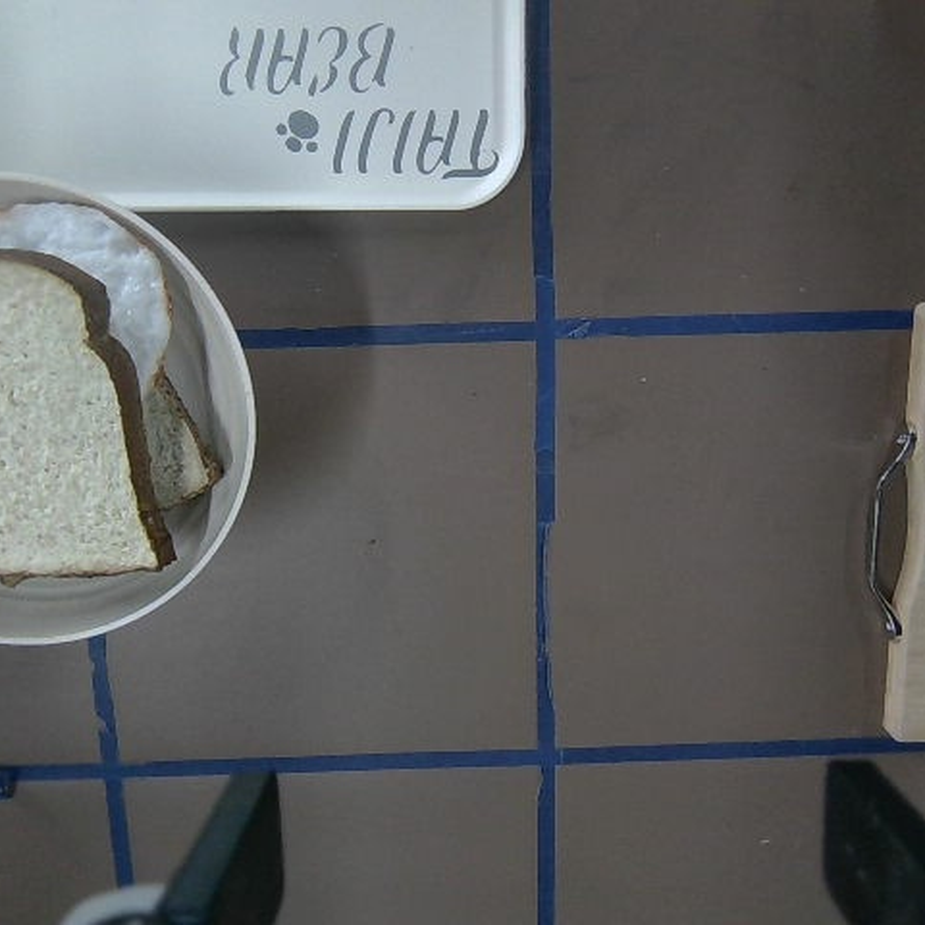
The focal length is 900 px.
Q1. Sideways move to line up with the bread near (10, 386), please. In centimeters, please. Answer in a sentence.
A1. Lining my fingers up with the bread near (10, 386) takes a sideways move of 19.3 cm to the left.

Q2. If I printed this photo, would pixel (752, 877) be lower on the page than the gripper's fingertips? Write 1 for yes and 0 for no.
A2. 1.

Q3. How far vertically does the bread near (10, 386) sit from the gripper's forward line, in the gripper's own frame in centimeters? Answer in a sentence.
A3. For the arm to point straight at the bread near (10, 386), its up/down shift in the gripper's own frame is 6.6 cm up.

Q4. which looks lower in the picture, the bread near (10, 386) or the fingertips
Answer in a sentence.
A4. The fingertips are lower in the picture.

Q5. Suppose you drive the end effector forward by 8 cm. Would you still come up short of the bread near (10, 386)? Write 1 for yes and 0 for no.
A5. 1

